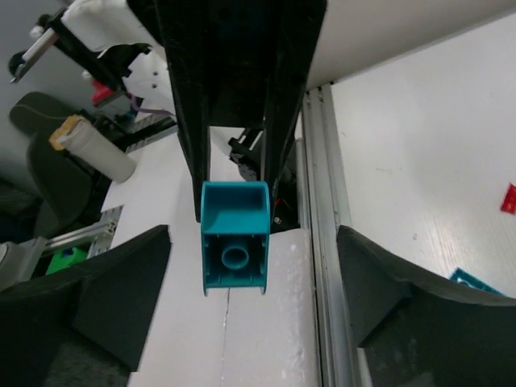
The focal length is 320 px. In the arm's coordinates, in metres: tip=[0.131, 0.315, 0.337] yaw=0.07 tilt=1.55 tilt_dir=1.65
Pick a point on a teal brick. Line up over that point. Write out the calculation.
Teal brick: at (234, 246)
Going straight down, the gripper lands at: (252, 231)
Error right in the image ~ -0.010 m
Error up in the image ~ -0.005 m
Image right, in the arm's axes = (cos(yaw), sin(yaw)) = (cos(0.07), sin(0.07)) = (0.998, 0.070)
Image up, in the arm's axes = (-sin(yaw), cos(yaw)) = (-0.070, 0.998)
Move = error right * image right + error up * image up = -0.010 * (0.998, 0.070) + (-0.005) * (-0.070, 0.998) = (-0.010, -0.006) m
Goal = tip + move = (0.131, 0.315) + (-0.010, -0.006) = (0.121, 0.309) m
Distance to move = sqrt((-0.010)**2 + (-0.006)**2) = 0.012 m
Lined up to begin with (within 0.02 m)? 0.012 < 0.02, so yes
